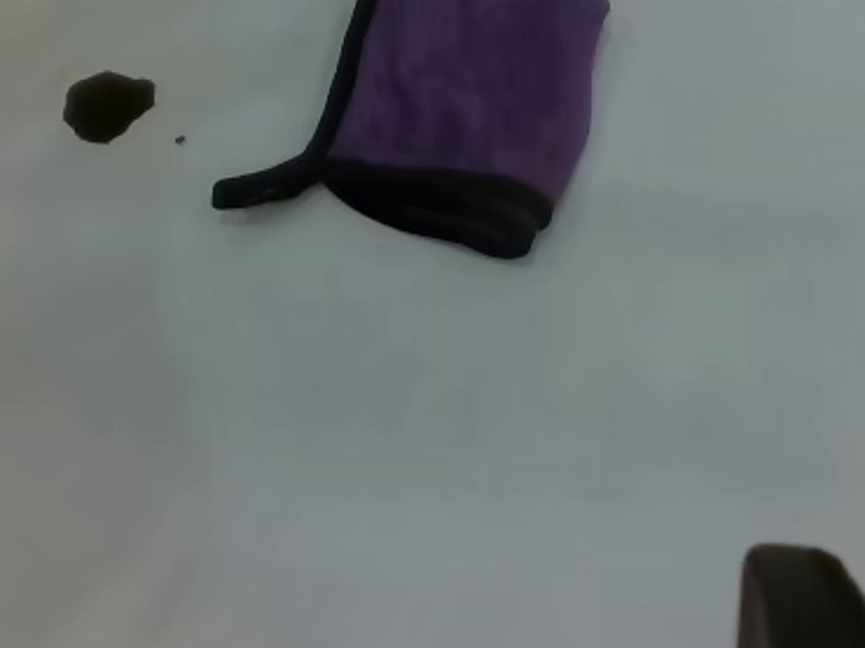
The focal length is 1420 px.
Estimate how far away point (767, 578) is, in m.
0.119
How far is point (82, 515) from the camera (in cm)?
51.7
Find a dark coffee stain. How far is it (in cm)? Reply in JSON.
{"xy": [104, 104], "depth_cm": 61.3}
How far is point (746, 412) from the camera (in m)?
0.519
